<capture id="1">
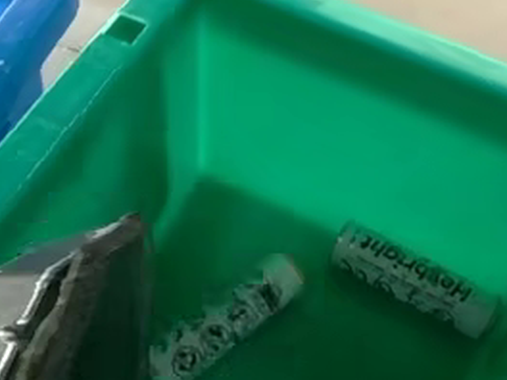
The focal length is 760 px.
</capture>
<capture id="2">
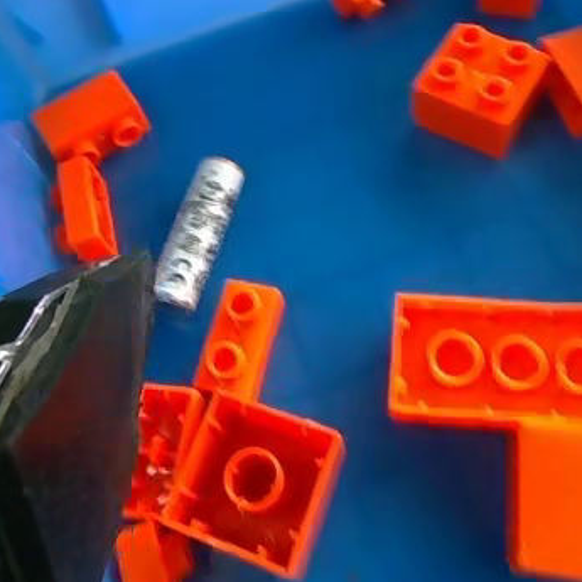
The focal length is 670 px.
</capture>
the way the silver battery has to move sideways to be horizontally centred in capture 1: left.
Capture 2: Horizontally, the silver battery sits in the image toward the left.
